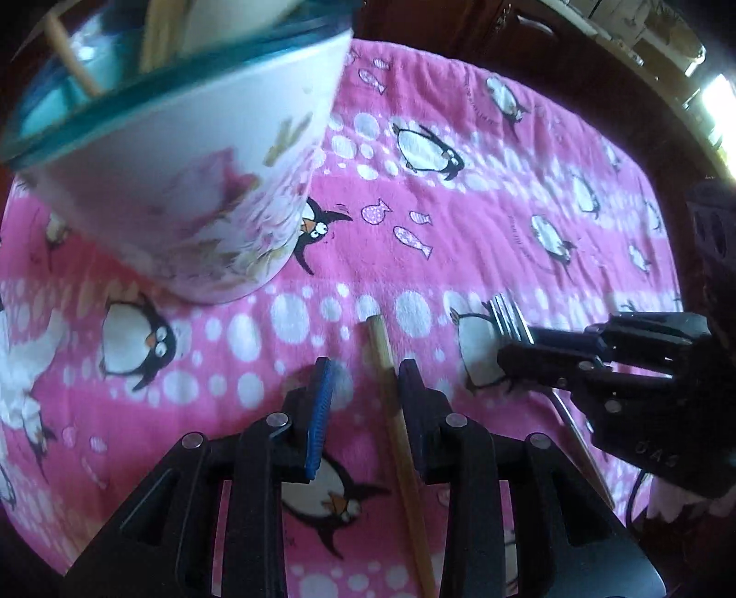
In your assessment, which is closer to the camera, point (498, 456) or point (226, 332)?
point (498, 456)

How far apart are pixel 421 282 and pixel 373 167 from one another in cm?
8.5

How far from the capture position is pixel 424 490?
0.357 feet

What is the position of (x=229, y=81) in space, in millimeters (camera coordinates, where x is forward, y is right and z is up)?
(32, -22, 36)

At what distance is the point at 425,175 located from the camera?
0.586ft

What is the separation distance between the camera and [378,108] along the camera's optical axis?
179 millimetres

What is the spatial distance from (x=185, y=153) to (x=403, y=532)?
15.7 cm

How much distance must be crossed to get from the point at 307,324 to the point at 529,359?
0.107m

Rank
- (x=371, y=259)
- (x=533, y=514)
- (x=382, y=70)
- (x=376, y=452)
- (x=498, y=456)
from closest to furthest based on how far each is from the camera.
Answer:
(x=533, y=514) → (x=498, y=456) → (x=376, y=452) → (x=371, y=259) → (x=382, y=70)

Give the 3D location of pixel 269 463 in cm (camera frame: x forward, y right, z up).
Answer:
(6.3, -2.5, -4.3)

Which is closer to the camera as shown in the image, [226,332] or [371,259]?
[226,332]

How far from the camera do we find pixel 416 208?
0.166 meters

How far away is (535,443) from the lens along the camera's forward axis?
6.5cm

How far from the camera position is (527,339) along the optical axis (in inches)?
5.32

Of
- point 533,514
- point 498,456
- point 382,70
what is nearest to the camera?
point 533,514

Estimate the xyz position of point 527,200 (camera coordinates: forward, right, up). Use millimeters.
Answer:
(194, 134, 83)

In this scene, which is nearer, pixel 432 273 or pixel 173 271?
pixel 173 271

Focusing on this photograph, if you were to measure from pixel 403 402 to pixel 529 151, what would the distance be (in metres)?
0.250

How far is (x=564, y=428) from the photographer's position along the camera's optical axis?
0.131m

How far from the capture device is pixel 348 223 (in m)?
0.153

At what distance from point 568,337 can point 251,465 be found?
5.77 inches

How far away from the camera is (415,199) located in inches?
6.66

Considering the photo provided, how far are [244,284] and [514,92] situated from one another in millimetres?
281
